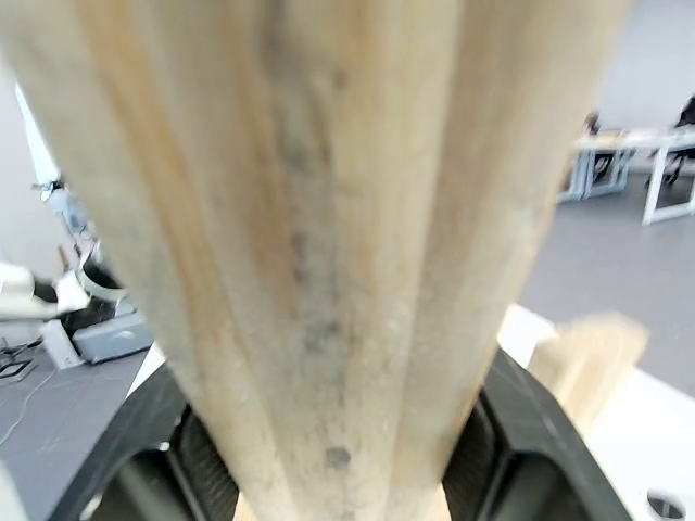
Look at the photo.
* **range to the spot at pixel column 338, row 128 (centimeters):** 3.6
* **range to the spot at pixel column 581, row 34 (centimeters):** 3.3
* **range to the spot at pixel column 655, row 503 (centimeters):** 27.2
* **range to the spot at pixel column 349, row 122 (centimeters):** 3.6
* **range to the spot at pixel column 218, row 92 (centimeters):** 3.5
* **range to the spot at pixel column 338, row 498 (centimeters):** 6.7
